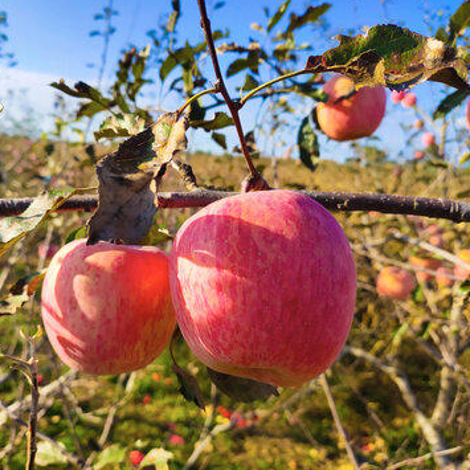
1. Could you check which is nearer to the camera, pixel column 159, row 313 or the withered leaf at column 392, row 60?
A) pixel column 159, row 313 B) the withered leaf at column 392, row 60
B)
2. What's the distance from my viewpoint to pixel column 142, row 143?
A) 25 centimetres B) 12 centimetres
A)
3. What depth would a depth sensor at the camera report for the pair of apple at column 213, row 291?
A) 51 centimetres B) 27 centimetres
B)
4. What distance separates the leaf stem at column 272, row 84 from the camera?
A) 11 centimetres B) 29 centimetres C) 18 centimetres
B)
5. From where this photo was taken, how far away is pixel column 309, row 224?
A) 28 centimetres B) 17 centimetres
A)
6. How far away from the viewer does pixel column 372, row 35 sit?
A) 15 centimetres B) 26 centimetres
B)
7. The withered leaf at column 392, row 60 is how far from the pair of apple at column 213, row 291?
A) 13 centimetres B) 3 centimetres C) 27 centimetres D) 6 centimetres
A)
